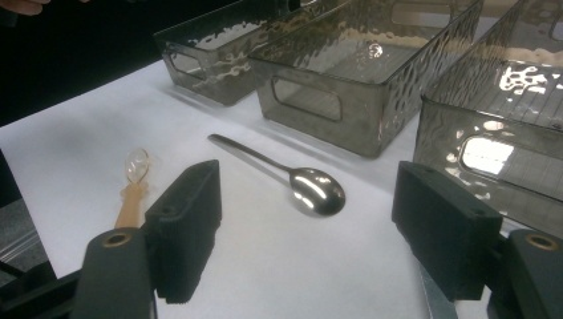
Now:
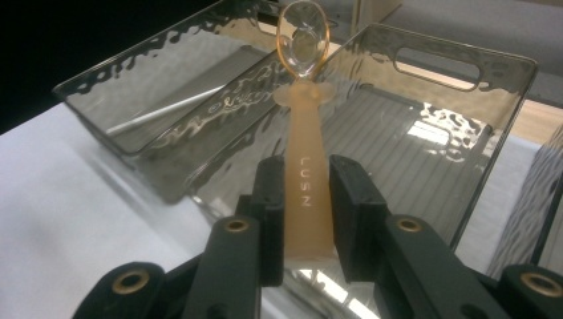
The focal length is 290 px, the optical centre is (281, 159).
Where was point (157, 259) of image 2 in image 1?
[221, 130]
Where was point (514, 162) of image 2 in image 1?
hidden
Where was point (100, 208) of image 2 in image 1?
[178, 111]
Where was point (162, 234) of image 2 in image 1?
[223, 119]
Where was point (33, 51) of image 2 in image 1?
[125, 34]
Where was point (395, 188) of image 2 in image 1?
hidden
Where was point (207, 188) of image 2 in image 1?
[260, 67]
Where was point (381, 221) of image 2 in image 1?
on the gripper
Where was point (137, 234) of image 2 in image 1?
[206, 121]
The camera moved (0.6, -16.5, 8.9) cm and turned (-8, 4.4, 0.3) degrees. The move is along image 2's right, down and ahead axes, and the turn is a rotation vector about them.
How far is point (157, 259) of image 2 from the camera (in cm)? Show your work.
Same point in image 1: (221, 130)
Lens distortion: small
Corrected for the turn = (221, 130) rotated by (8, -4.4, -0.3) degrees = (195, 88)
Shift in y = 88 − 259 = -171 px
Pixels from centre = 88 − 159 = -71 px
Depth = (focal length × move down − pixels from centre × move ahead) / shift = (290 × (-16.5) − (-71) × 8.9) / (-171) = (-4785 − (-631.9)) / (-171) = -4153.1 / (-171) = 24.3 cm
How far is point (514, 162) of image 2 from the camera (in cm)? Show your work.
Same point in image 1: hidden, so can't triangulate
Depth ≈ 26.7 cm
